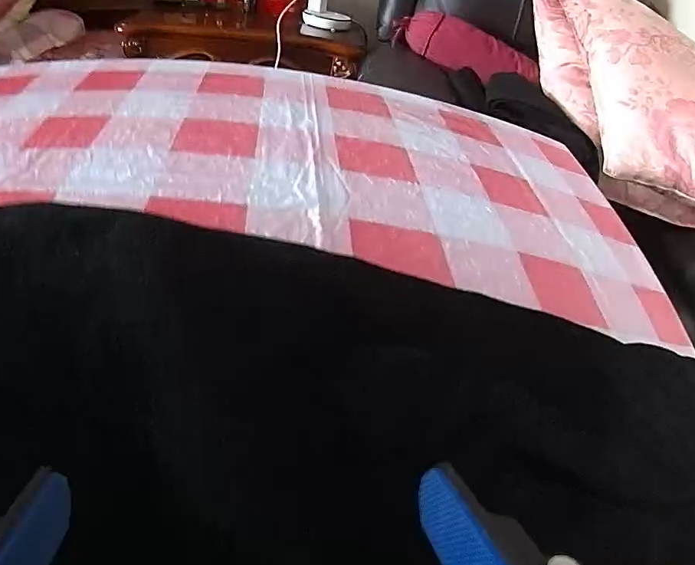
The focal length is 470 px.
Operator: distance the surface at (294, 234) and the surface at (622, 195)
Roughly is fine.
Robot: The distance is about 731 millimetres.
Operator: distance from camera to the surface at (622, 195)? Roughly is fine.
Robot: Looks like 739 millimetres.
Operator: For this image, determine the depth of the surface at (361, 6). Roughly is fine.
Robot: It's about 1315 millimetres away.
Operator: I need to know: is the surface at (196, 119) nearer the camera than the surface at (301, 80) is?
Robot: Yes
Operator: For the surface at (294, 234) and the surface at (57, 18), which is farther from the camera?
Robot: The farther one is the surface at (57, 18).
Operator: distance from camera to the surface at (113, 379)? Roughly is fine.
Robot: The surface at (113, 379) sits about 138 millimetres away.
